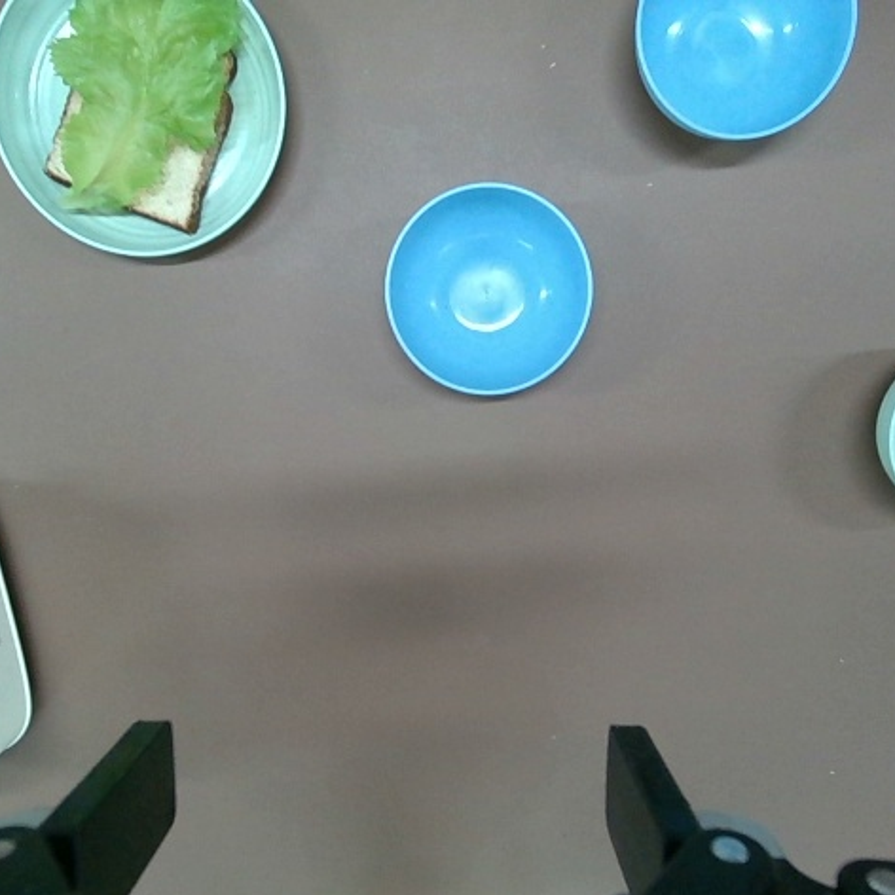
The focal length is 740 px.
Query: What's the forward offset of the blue bowl at pixel (486, 283) from the fingertips along the tool axis?
Result: 35.8 centimeters
Query: For alignment with the blue bowl at pixel (486, 283), is a rightward move of the end effector required?
Result: yes
